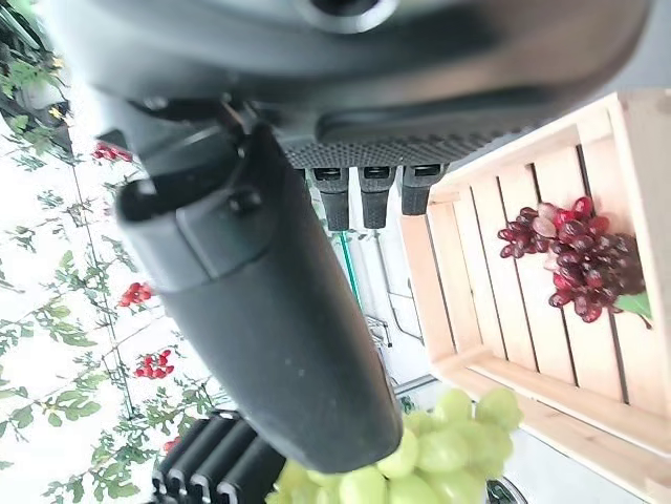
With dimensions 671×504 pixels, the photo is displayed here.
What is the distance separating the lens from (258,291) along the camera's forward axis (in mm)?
63

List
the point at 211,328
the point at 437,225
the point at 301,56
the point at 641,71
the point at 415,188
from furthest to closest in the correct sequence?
the point at 437,225, the point at 641,71, the point at 415,188, the point at 211,328, the point at 301,56

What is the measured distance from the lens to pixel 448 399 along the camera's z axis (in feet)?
0.674

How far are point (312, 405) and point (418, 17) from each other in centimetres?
7.8

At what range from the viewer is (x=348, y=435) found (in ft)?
0.279

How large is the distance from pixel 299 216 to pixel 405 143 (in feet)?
0.108

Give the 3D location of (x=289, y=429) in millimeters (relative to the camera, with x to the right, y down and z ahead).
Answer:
(-11, 43, 80)

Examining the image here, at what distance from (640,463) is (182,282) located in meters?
0.470

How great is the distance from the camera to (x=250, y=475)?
173 mm

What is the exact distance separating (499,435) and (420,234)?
417 millimetres

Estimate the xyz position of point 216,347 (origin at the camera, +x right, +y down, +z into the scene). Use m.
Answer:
(-0.025, 0.018, 0.067)

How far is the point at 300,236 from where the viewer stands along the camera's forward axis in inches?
2.63

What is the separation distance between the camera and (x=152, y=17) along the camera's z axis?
0.130ft

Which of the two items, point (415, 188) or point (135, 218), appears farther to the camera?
point (415, 188)

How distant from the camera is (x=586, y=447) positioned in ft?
1.142

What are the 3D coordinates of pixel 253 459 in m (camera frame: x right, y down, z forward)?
(-0.045, 0.111, 0.176)

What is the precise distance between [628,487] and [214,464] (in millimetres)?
387

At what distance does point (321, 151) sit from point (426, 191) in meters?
0.088

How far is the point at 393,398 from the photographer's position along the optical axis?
0.101m

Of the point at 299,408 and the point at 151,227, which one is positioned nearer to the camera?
the point at 151,227

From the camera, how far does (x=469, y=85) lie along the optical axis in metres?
0.051

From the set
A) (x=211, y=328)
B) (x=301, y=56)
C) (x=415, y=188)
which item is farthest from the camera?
(x=415, y=188)

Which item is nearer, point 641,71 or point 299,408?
point 299,408
